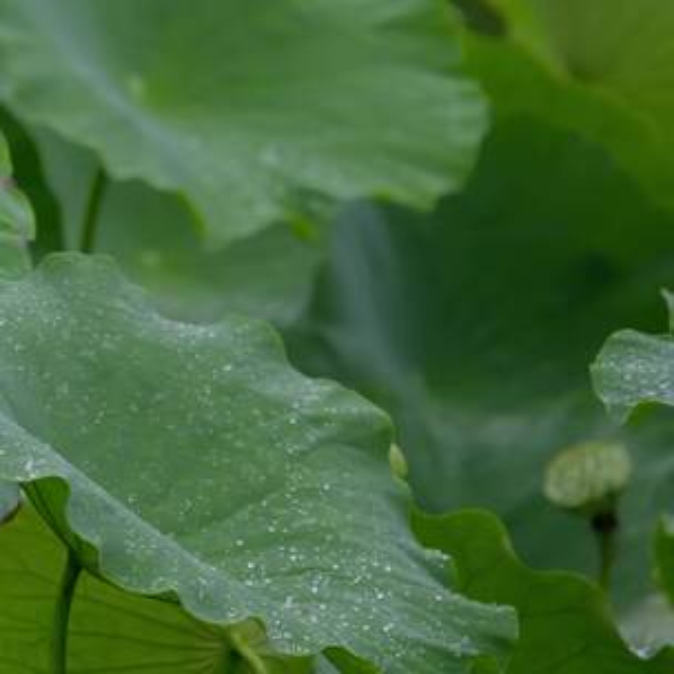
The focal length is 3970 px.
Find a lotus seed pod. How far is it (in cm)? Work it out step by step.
Pixel: (588, 477)
Edges: (546, 495), (628, 460)
Span in pixels = sqrt((628 - 546)^2 + (495 - 460)^2) = 89 px
Real span: about 6.3 cm
Depth = focal length * real span / span in pixels = 3970 * 6.3 / 89 = 281.0 cm
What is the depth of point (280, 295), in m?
3.756
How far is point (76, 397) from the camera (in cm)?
241.1
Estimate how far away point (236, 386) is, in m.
2.457
